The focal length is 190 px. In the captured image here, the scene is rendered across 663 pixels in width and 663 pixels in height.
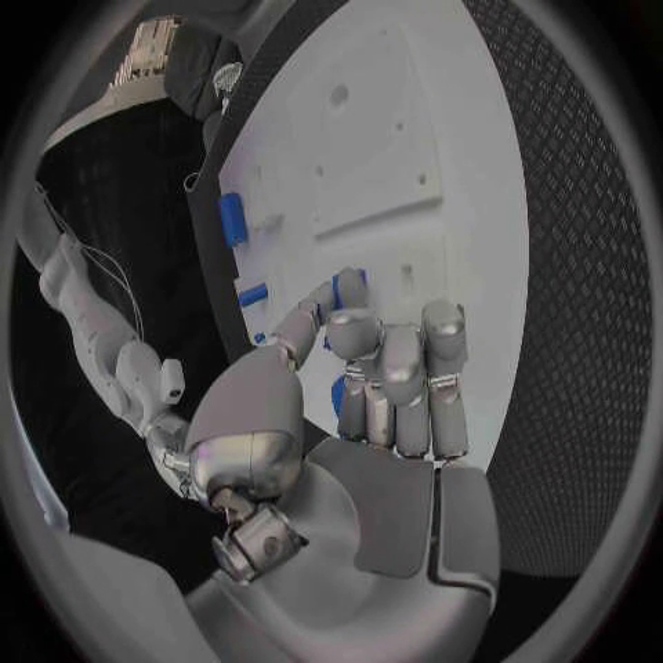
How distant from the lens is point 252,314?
29.4 centimetres

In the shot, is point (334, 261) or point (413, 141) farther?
point (334, 261)

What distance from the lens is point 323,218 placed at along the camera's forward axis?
0.483 ft

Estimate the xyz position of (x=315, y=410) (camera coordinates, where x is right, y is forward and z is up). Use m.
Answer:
(-0.027, 0.275, -0.098)

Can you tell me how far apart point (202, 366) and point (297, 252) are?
0.68 metres

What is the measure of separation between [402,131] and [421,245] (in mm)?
60

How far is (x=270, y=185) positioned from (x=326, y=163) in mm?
76

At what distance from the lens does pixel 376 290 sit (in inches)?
5.44

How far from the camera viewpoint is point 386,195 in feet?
0.35

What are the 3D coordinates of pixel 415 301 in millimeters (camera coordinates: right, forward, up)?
(55, 120, 16)

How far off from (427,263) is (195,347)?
30.46 inches

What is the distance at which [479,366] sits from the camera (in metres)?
0.11

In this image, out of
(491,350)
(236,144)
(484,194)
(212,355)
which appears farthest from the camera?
(212,355)

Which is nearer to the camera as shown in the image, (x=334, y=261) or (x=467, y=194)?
(x=467, y=194)

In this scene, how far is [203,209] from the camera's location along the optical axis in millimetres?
376

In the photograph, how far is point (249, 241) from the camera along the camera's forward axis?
0.829 feet

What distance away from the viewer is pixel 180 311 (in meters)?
0.56

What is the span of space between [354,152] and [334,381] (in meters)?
0.19

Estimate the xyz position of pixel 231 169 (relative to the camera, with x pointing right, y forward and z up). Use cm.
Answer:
(-16.2, 22.8, 20.5)

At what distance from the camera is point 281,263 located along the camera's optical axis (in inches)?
8.39

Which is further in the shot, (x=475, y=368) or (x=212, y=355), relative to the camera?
(x=212, y=355)

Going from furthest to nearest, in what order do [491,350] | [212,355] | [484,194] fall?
[212,355], [491,350], [484,194]

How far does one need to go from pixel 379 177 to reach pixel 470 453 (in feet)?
0.63
